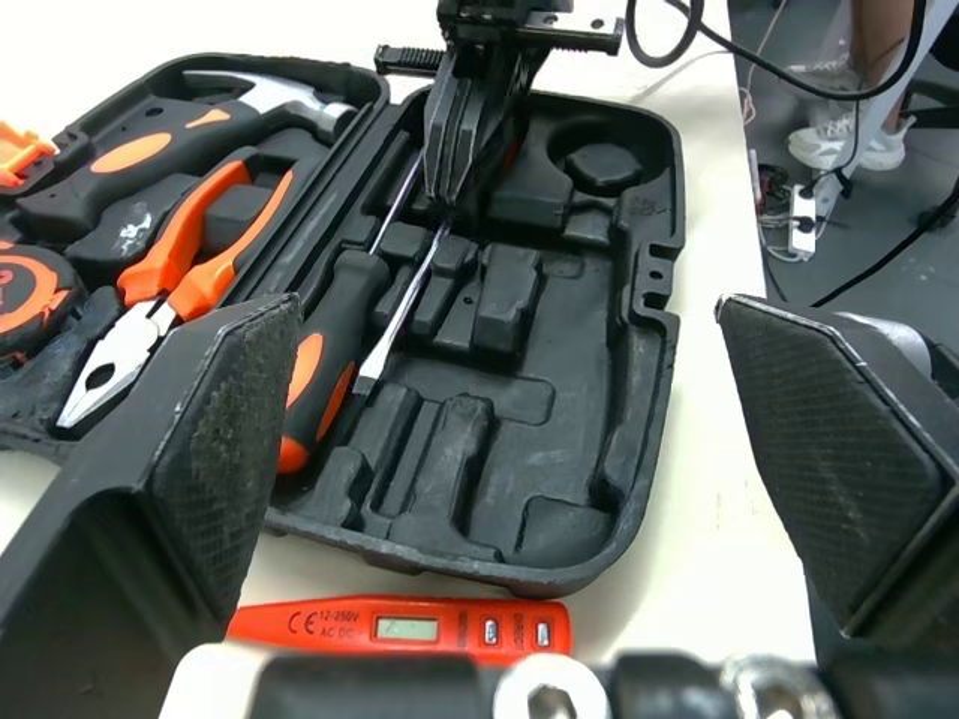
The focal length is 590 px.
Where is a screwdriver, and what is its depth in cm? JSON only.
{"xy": [327, 352], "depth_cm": 20.3}
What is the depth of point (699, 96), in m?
0.392
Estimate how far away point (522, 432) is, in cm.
21.1
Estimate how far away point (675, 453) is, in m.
0.231
